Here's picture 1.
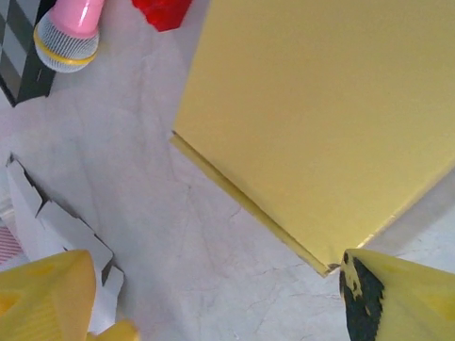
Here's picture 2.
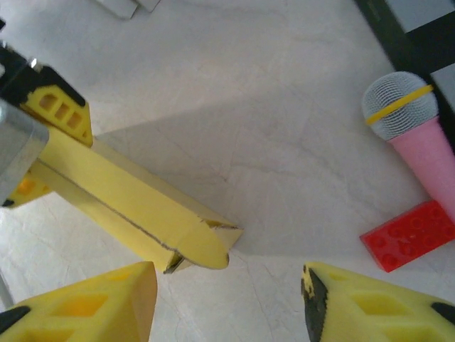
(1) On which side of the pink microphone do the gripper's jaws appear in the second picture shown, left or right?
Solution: Left
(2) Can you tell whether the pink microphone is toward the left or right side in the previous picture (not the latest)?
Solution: Left
